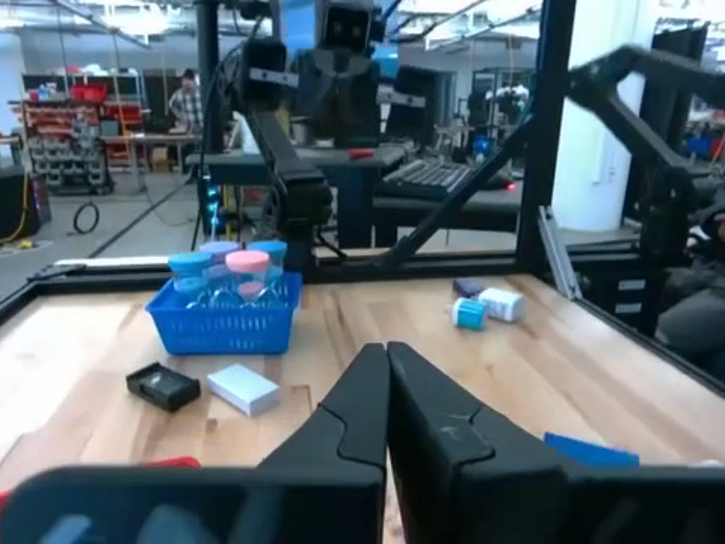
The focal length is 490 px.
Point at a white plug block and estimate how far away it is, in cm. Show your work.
Location: (237, 384)
Opposite edges: (232, 405), (254, 372)
Size in pixels = sqrt((254 - 232)^2 + (405 - 372)^2) = 40 px
Real size: about 3.6 cm
Depth = focal length * real size / size in pixels = 490 * 3.6 / 40 = 44.1 cm
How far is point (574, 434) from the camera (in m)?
0.383
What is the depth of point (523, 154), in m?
0.703
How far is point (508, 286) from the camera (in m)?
0.710
